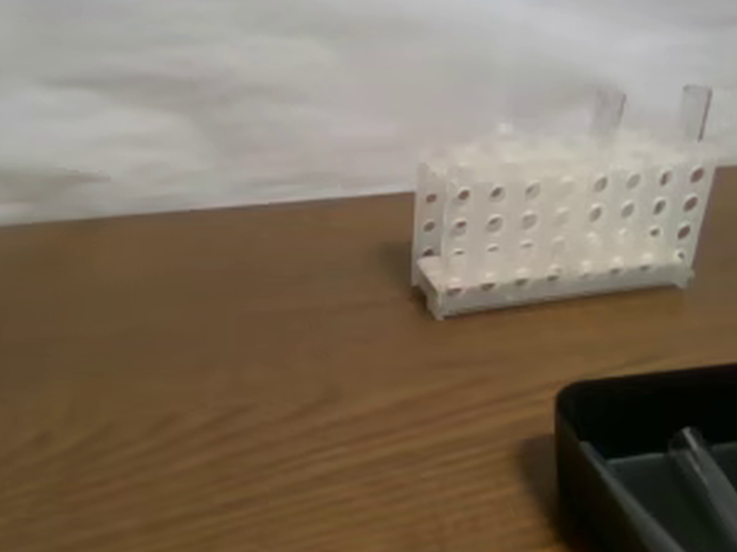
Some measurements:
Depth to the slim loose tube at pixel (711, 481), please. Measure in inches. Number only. 14.1
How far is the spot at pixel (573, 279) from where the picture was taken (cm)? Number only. 51.1
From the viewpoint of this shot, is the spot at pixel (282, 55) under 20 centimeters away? No.
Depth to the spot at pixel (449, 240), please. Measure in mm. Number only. 478
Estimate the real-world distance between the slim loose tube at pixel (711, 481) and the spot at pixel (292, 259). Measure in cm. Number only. 30.4
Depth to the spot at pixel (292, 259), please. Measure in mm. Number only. 558
